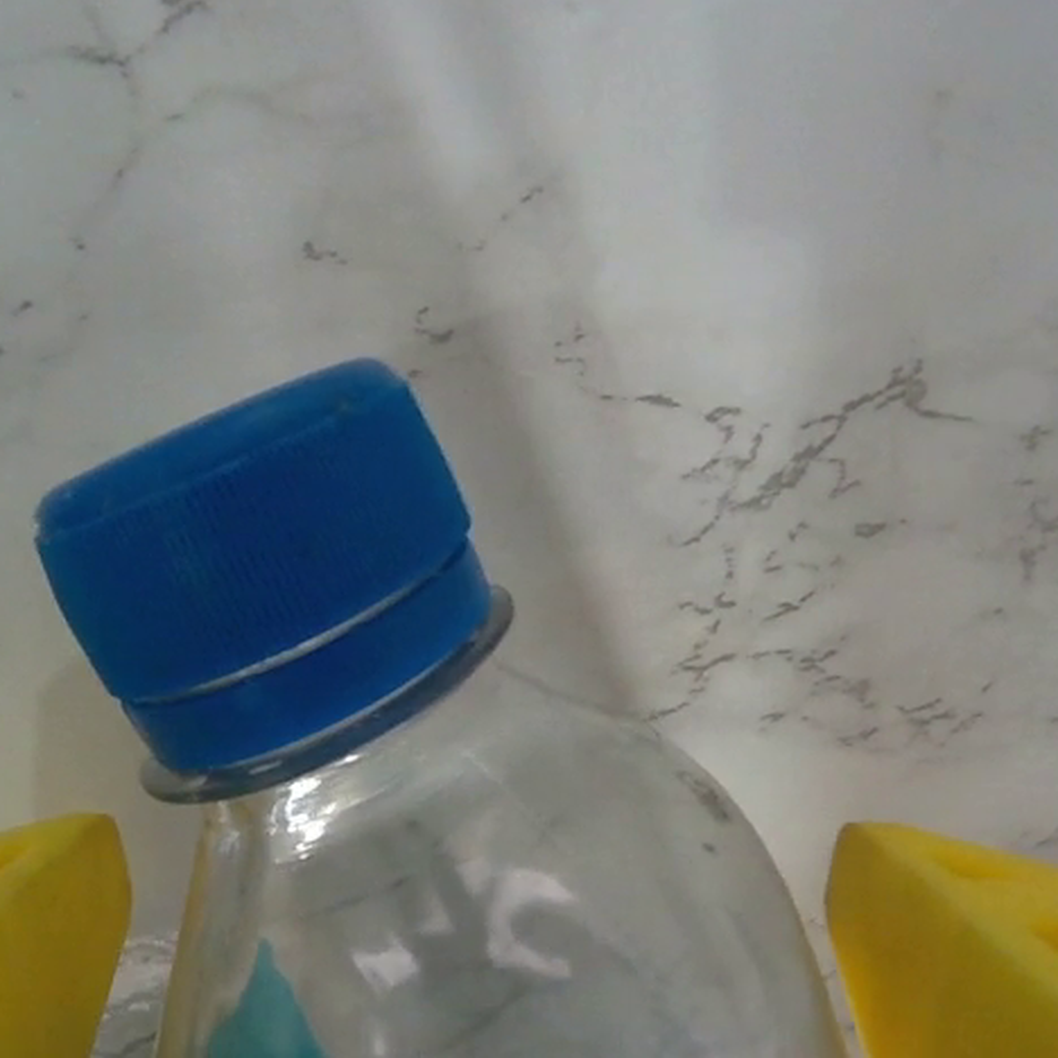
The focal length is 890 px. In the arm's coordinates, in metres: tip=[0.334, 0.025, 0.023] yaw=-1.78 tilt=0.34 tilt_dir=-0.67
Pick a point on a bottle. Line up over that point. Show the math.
Bottle: at (351, 713)
Going straight down, the gripper lands at: (462, 809)
Gap right in the image: about -0.013 m
Gap up in the image: about 0.023 m
Image right, in the arm's axes = (cos(yaw), sin(yaw)) = (cos(-1.78), sin(-1.78)) = (-0.208, -0.978)
Image up, in the arm's axes = (-sin(yaw), cos(yaw)) = (0.978, -0.208)
Move = gap right * image right + gap up * image up = -0.013 * (-0.208, -0.978) + 0.023 * (0.978, -0.208) = (0.025, 0.008) m
Goal = tip + move = (0.334, 0.025) + (0.025, 0.008) = (0.359, 0.033) m
Distance to move = sqrt(0.025^2 + 0.008^2) = 0.026 m
Lined up already (within 0.02 m)? 0.026 >= 0.02, so no
